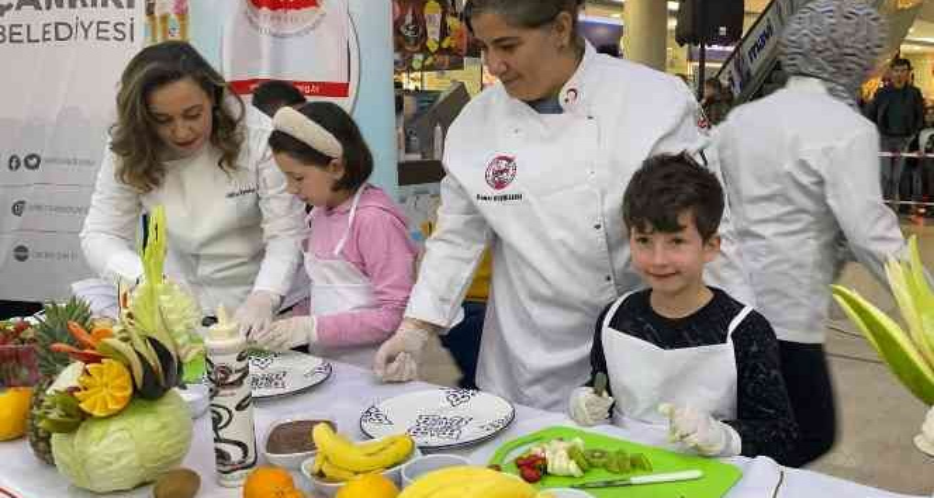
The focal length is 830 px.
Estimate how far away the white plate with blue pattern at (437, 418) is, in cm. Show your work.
Endpoints: (359, 422), (515, 414)
Real span ~ 24.6 cm
Span in the image = sqrt((515 - 359)**2 + (422 - 414)**2) = 156 px
Depth = focal length * real span / span in the image = 830 * 24.6 / 156 = 130.9 cm
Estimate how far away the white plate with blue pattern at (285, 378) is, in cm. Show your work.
Endpoints: (249, 374), (332, 369)
Real span ~ 15.9 cm
Span in the image = sqrt((332 - 249)**2 + (374 - 369)**2) = 83 px
Depth = focal length * real span / span in the image = 830 * 15.9 / 83 = 159.0 cm
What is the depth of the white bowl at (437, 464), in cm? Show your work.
Endpoints: (400, 480), (466, 458)
Real span ~ 8.7 cm
Span in the image = sqrt((466 - 400)**2 + (480 - 458)**2) = 70 px
Depth = focal length * real span / span in the image = 830 * 8.7 / 70 = 103.2 cm
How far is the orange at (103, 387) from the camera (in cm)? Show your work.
Endpoints: (74, 392), (133, 391)
Real span ~ 7.5 cm
Span in the image = sqrt((133 - 74)**2 + (392 - 391)**2) = 59 px
Depth = focal length * real span / span in the image = 830 * 7.5 / 59 = 105.5 cm
